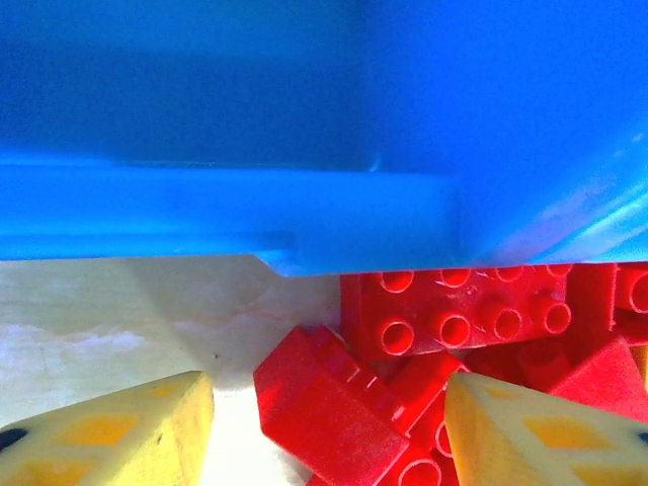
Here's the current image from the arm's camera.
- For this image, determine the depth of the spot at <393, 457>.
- 9.4cm, roughly.
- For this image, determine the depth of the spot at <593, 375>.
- 10.5cm, roughly.
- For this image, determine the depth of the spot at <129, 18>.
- 9.6cm, roughly.
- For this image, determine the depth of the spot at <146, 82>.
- 9.9cm, roughly.
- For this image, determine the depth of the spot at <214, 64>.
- 10.2cm, roughly.
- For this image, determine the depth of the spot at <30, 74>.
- 9.3cm, roughly.
